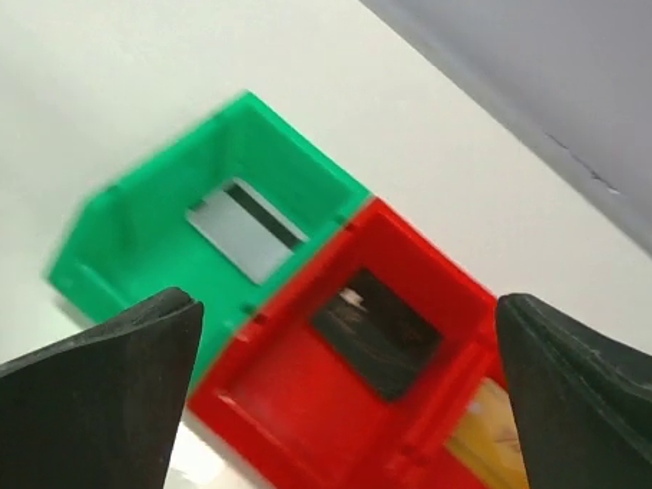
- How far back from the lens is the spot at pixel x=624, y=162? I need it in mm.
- About 543 mm from the camera.
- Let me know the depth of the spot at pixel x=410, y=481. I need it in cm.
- About 31.0 cm from the camera.
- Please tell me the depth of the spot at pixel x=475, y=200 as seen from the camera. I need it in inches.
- Maybe 20.4 in.
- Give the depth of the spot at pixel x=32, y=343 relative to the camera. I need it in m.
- 0.372 m from the camera.
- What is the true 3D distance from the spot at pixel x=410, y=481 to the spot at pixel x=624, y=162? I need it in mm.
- Somewhere around 403 mm.
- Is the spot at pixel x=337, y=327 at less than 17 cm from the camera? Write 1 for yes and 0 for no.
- 0
